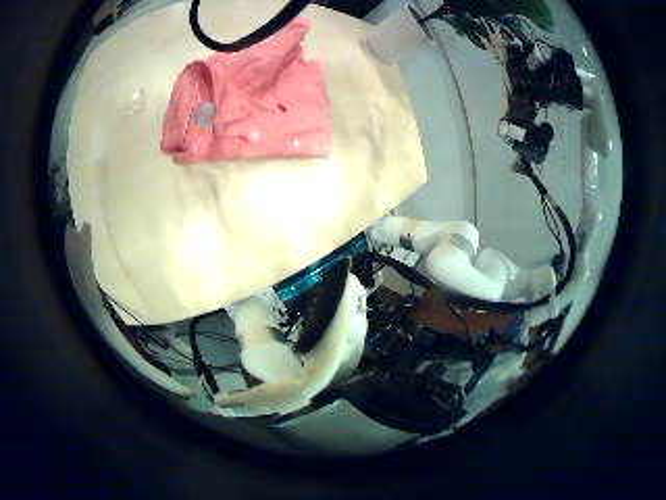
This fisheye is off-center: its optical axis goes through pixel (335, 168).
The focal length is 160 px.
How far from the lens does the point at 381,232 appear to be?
1.523 feet

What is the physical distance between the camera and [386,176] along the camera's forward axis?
502 mm

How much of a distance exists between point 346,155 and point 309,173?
11.9cm

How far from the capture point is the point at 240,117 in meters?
0.226

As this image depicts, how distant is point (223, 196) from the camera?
0.249 metres

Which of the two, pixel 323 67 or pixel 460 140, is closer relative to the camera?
pixel 323 67

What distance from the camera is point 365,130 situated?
46.1 cm

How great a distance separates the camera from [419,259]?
91.9 centimetres

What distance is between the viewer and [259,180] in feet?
0.951

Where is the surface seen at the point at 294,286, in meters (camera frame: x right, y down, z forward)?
(-0.110, 0.314, 0.350)

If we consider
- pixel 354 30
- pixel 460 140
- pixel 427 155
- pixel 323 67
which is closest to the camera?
pixel 323 67

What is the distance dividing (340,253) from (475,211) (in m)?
1.107

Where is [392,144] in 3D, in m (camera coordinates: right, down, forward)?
(0.200, -0.084, 0.534)

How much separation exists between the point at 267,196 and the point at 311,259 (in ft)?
0.591

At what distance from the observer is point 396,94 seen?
57.9 cm

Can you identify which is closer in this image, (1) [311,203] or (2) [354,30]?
(1) [311,203]

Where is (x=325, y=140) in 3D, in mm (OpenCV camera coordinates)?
(-21, -61, 337)

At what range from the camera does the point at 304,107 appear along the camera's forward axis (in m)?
0.299

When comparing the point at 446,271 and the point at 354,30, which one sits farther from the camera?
the point at 354,30

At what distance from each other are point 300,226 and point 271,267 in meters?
0.112

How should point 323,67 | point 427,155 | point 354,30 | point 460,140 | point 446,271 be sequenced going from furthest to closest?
point 427,155, point 460,140, point 354,30, point 323,67, point 446,271

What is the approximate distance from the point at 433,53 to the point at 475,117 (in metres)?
0.506

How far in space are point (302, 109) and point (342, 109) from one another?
0.507 feet
